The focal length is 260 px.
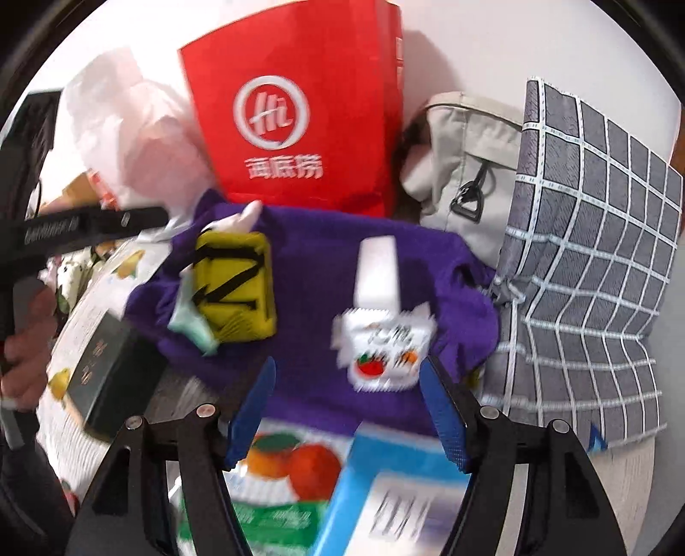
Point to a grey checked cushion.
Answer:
(591,265)

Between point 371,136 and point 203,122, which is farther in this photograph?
point 203,122

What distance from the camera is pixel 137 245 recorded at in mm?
358

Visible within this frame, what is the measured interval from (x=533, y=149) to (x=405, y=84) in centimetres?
20.3

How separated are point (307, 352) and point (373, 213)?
165mm

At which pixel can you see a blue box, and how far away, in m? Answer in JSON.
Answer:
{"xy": [385, 492], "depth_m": 0.106}

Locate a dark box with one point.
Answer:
(102, 368)

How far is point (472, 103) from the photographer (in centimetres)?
17.1

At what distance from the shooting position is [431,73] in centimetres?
23.1

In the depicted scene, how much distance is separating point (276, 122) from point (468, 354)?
0.275m

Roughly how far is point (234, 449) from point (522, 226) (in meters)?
0.216

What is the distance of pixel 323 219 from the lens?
0.290 metres

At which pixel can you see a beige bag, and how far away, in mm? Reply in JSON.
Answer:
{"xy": [467, 163], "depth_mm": 216}

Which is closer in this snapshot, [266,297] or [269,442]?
[269,442]

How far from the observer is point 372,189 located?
0.260 m

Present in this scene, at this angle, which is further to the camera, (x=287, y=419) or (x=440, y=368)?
(x=287, y=419)

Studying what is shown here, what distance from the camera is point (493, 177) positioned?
0.204 meters

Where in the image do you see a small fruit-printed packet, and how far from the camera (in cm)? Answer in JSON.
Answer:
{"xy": [383, 347], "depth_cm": 18.7}

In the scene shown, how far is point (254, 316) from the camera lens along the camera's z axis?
8.72 inches

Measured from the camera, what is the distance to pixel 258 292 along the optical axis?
0.767 ft

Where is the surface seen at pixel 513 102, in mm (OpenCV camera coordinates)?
(209, -239, 220)

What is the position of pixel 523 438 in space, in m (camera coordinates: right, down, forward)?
(0.057, 0.047, 0.061)
